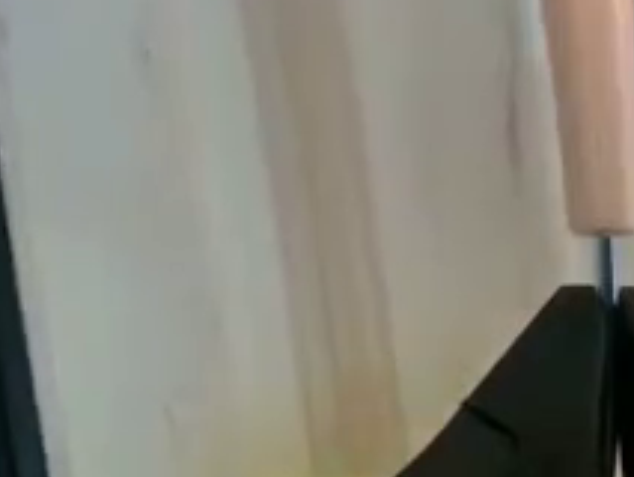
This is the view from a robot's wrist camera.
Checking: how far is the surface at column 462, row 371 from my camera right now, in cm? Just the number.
24.6

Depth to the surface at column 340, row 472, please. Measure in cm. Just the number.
25.8

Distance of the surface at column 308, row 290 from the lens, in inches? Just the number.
10.0

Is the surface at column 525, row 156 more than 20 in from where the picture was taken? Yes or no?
No.

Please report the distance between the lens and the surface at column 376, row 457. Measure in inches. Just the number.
10.0

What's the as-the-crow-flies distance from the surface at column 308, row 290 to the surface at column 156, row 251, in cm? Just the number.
4.0

